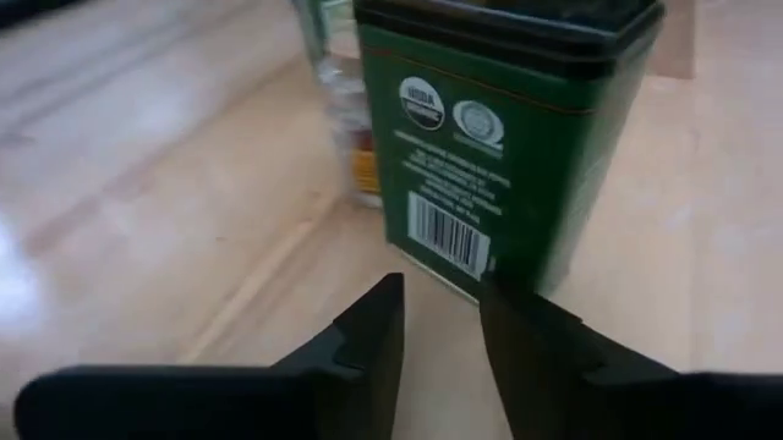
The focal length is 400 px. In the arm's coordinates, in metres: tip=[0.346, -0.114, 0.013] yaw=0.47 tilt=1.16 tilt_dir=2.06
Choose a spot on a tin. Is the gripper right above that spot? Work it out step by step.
Tin: pixel (502, 135)
Spot straight below the gripper: (430, 320)
Error right in the image ≈ 0.013 m
Error up in the image ≈ -0.001 m
Image right, in the arm's axes = (cos(yaw), sin(yaw)) = (cos(0.47), sin(0.47)) = (0.892, 0.453)
Image up, in the arm's axes = (-sin(yaw), cos(yaw)) = (-0.453, 0.892)
Move = error right · image right + error up · image up = 0.013 · (0.892, 0.453) + (-0.001) · (-0.453, 0.892) = (0.012, 0.005) m
Goal = tip + move = (0.346, -0.114) + (0.012, 0.005) = (0.358, -0.109) m
Length of the move = √(0.012² + 0.005²) = 0.013 m
Lined up (within 0.02 m)? 0.013 < 0.02, so yes
